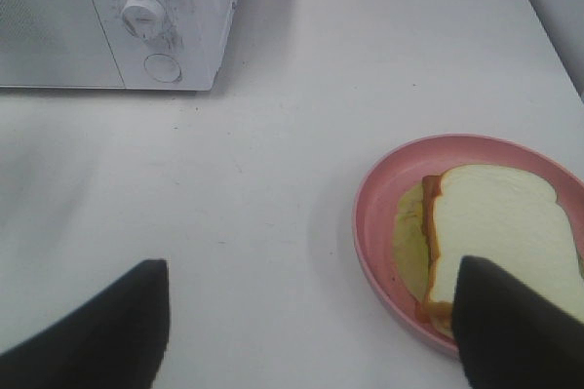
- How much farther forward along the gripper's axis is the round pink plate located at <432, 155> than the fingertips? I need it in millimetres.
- About 325 millimetres, forward only.
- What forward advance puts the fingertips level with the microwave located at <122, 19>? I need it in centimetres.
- 36.4 centimetres or so.
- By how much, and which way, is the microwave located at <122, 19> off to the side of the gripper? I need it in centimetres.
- Looks like 16.4 centimetres left.
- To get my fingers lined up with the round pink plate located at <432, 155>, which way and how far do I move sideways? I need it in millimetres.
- Should be 120 millimetres right.
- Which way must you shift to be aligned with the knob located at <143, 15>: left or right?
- Left!
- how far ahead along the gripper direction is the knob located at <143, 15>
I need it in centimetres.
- Something like 35.9 centimetres.
